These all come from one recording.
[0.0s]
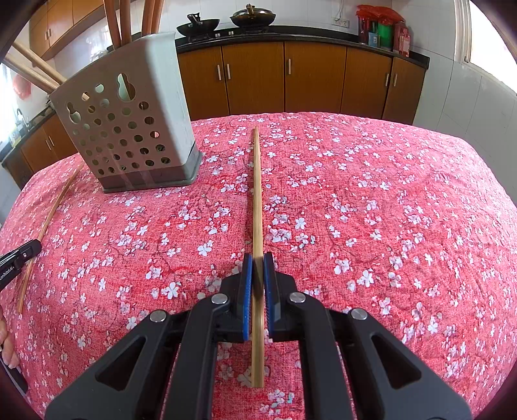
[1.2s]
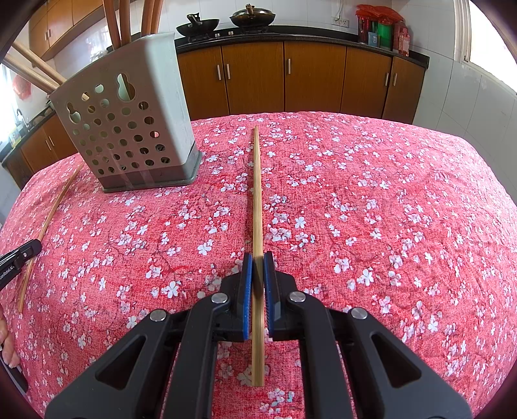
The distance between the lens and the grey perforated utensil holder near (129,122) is 125 millimetres.
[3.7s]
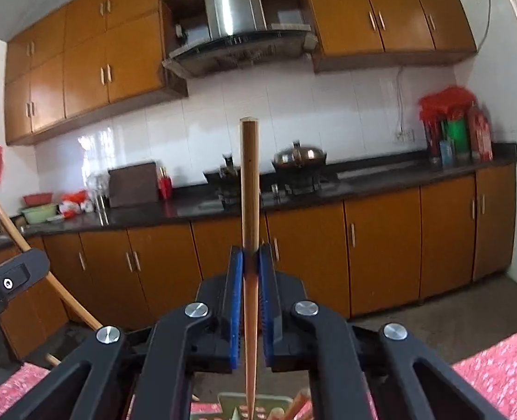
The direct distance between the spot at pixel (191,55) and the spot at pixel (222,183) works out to 719 millimetres.
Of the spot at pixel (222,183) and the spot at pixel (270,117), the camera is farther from the spot at pixel (270,117).
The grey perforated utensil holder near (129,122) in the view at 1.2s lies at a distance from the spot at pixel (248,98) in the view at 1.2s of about 1204 millimetres.
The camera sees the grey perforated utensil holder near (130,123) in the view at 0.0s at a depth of 126 millimetres.
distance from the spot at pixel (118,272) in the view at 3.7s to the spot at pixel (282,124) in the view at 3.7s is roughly 1344 millimetres
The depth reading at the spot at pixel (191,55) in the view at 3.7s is 1330 millimetres.
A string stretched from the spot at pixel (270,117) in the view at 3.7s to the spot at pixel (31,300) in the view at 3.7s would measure 1960 millimetres.
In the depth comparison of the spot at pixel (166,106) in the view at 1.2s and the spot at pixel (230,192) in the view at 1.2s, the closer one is the spot at pixel (166,106) in the view at 1.2s.
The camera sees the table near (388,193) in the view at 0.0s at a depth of 160 millimetres.
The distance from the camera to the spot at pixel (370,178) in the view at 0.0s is 175 millimetres.
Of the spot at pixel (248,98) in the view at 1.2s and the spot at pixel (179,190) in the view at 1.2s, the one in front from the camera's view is the spot at pixel (179,190) in the view at 1.2s.
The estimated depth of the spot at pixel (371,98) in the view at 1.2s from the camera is 1093 millimetres.
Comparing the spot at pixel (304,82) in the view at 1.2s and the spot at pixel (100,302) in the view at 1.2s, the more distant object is the spot at pixel (304,82) in the view at 1.2s.
